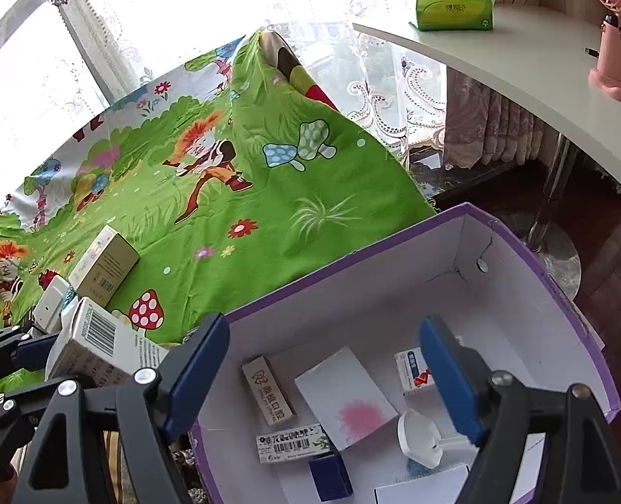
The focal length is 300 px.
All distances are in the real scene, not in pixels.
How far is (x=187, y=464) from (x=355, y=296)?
0.743ft

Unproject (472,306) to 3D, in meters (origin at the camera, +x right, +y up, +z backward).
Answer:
(0.183, -0.065, -0.304)

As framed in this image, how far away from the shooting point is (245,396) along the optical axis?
11.98 inches

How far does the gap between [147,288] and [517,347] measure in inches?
16.64

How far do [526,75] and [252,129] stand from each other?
357mm

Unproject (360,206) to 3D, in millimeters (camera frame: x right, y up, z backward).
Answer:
(50, 46, -297)

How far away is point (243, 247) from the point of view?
306mm

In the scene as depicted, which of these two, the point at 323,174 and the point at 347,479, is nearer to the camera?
the point at 347,479

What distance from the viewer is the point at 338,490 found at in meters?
0.21

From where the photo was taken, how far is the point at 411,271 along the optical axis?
0.30 metres

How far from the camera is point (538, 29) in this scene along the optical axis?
0.31m

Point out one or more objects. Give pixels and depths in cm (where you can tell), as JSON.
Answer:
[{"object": "dark blue box", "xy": [331, 473], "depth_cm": 22.7}, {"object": "pink fan", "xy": [614, 28]}, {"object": "white scoop", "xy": [419, 434], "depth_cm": 22.0}, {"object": "pink blotch", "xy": [362, 420], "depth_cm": 24.3}, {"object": "white table", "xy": [541, 77], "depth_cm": 21.1}, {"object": "barcode carton", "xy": [294, 441], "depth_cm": 25.3}]

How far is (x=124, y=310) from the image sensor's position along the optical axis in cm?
31.2

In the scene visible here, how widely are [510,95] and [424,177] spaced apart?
0.84 meters

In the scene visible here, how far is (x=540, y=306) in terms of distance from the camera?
0.20 m

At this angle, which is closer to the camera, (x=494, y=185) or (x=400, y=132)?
(x=400, y=132)

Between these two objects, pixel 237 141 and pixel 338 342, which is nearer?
pixel 338 342

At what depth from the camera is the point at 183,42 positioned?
1.769ft
